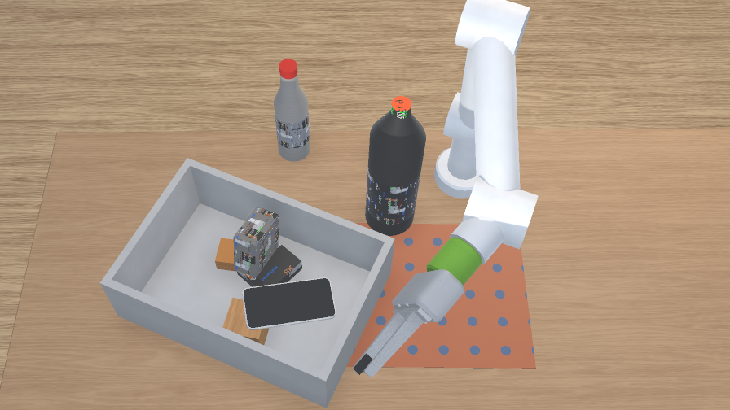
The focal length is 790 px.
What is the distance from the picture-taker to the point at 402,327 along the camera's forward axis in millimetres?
978

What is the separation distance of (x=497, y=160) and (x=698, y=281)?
0.557m

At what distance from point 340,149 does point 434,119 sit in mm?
1247

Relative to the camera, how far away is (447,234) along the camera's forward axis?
1417mm

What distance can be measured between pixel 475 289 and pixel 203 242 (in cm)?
47.9

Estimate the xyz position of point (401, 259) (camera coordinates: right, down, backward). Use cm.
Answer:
(6.3, 9.6, -138.6)

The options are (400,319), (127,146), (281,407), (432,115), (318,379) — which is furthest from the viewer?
(432,115)

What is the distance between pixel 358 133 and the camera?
1.534m

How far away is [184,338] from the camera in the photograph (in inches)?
49.43

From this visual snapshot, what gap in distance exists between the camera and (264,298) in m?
1.255

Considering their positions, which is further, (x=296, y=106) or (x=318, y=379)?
(x=296, y=106)

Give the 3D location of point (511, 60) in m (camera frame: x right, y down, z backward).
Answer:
(0.198, -0.196, -1.078)

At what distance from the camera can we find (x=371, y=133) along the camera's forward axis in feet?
4.059

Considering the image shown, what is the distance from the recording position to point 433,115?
8.933ft

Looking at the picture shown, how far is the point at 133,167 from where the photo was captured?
4.838 ft

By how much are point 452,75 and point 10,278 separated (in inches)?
62.66

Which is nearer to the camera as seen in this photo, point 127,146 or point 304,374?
point 304,374
